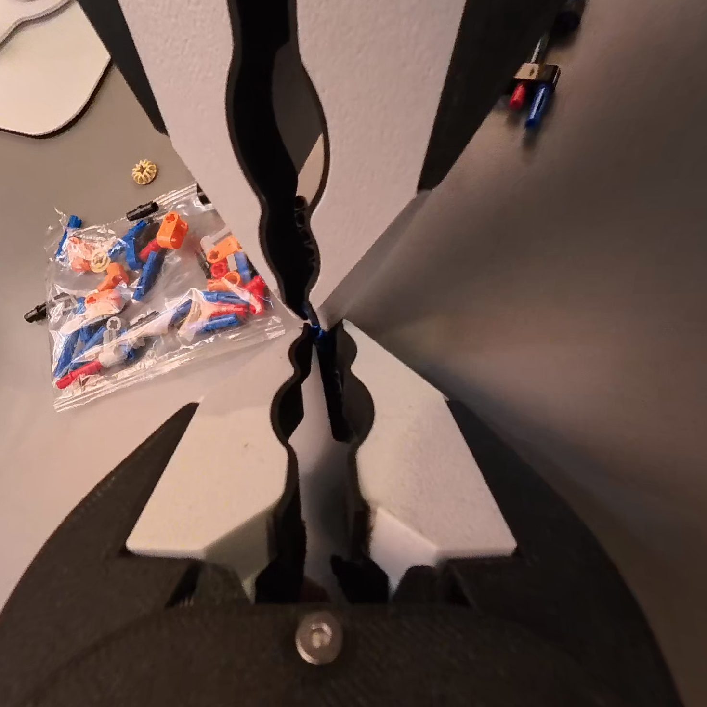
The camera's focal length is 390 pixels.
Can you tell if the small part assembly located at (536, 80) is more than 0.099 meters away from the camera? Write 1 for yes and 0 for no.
1
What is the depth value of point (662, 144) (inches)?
6.0 inches.
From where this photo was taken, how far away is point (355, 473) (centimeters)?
7.5 centimeters.
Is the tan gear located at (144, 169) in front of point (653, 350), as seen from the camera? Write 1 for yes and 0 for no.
0
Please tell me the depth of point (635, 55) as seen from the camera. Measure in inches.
6.5 inches.
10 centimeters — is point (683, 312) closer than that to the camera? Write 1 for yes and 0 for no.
0
